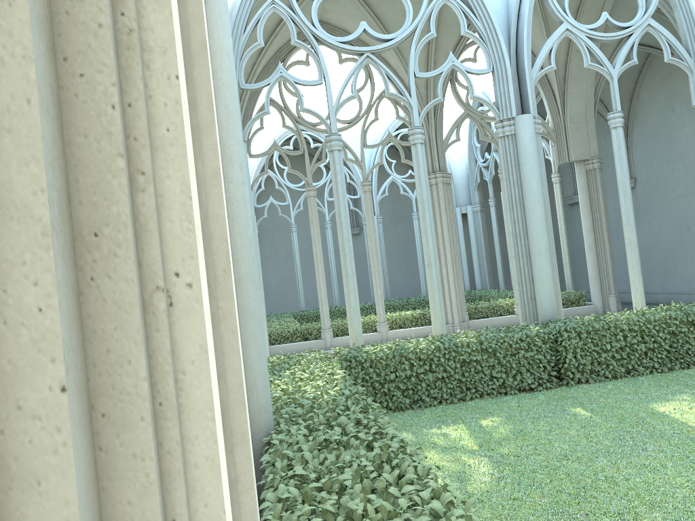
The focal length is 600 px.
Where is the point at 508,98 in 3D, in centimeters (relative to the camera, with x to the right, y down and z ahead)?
(248, -251, 929)

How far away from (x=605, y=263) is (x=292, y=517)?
1331 cm

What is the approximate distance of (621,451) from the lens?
17.6 ft

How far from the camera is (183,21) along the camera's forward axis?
2.74ft

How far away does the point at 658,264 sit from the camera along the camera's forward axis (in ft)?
61.7

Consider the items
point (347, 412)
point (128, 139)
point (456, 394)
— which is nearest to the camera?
point (128, 139)

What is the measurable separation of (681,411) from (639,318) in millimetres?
2183

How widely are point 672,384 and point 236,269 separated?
20.4 ft

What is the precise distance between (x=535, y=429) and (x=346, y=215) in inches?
163

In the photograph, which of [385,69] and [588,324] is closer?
[588,324]

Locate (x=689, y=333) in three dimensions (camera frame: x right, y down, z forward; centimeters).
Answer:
(486, 104, 855)

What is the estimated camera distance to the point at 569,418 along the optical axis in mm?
6649

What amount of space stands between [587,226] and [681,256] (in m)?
5.35

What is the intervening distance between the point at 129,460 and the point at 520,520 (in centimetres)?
437

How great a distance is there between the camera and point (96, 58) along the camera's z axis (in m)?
0.40

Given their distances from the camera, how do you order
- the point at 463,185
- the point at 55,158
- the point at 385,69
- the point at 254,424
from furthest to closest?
the point at 463,185
the point at 385,69
the point at 254,424
the point at 55,158

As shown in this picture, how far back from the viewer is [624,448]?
5450 millimetres

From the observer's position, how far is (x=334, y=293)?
72.5 ft

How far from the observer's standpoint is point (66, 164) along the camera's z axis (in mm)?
399

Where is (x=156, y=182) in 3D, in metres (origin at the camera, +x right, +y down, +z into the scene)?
(-0.14, -0.06, 0.43)

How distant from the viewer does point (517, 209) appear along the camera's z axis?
9315mm

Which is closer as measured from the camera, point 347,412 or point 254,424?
point 254,424

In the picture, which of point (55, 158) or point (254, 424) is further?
point (254, 424)
